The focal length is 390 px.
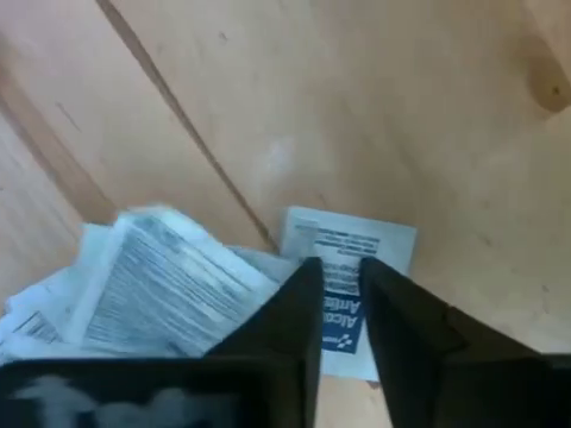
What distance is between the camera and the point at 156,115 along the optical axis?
111 mm

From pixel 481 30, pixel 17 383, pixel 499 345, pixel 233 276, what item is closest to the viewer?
pixel 17 383

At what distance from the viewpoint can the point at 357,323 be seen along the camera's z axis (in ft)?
0.357

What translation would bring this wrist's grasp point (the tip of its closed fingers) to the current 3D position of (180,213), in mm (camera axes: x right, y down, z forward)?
(-49, -19, 5)

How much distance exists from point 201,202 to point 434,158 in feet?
0.211

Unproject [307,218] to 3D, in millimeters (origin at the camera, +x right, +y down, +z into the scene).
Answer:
(6, 1, 106)

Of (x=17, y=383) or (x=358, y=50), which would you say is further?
(x=358, y=50)

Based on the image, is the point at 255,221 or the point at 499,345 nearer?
the point at 499,345

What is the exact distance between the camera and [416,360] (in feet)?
0.218

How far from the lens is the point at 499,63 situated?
90 millimetres

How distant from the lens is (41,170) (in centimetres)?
11.9

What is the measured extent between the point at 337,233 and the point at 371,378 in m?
0.045

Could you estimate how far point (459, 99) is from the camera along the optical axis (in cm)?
9.3

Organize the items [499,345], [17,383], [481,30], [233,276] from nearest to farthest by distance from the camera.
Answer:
[17,383], [499,345], [481,30], [233,276]

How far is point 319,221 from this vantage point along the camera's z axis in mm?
105

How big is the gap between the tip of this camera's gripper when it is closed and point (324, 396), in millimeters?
38

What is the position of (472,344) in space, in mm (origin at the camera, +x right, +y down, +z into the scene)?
(29, 20, 58)

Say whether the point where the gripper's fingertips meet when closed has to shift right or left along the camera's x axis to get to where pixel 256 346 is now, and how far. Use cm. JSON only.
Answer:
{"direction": "left", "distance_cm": 2.4}

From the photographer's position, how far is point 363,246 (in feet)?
0.342

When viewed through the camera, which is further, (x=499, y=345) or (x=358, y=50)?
(x=358, y=50)

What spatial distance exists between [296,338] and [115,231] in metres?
0.075

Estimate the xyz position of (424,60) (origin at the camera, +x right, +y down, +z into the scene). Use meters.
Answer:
(0.034, -0.038, 0.094)

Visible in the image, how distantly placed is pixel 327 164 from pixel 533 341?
77 millimetres

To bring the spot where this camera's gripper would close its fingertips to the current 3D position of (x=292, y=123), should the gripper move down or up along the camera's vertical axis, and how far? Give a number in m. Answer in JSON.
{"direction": "up", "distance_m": 0.043}

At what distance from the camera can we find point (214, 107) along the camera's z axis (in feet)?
0.351

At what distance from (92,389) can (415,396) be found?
0.178 ft
